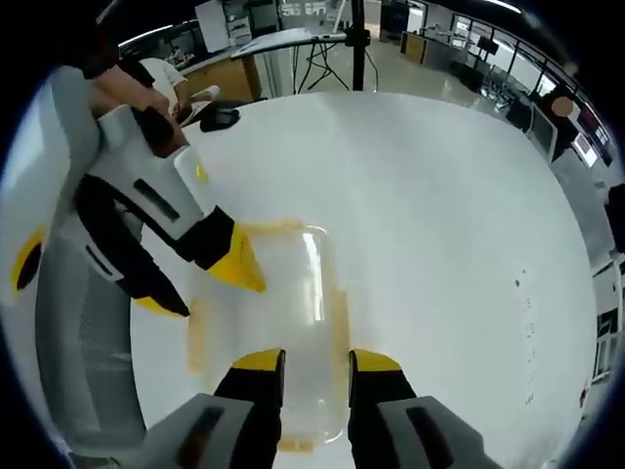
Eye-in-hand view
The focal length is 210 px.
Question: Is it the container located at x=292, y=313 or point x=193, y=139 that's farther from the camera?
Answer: point x=193, y=139

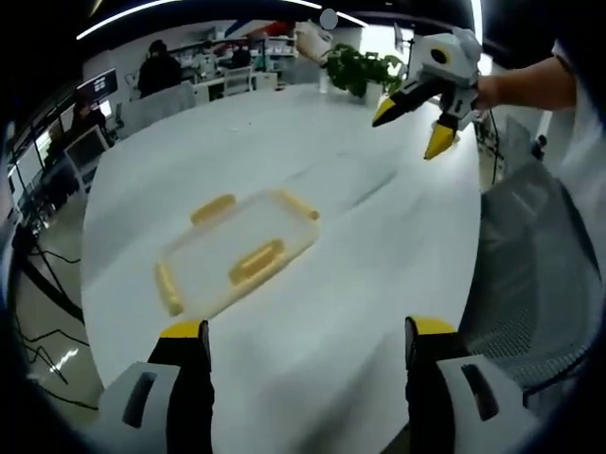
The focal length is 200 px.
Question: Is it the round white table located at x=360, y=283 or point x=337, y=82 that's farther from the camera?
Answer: point x=337, y=82

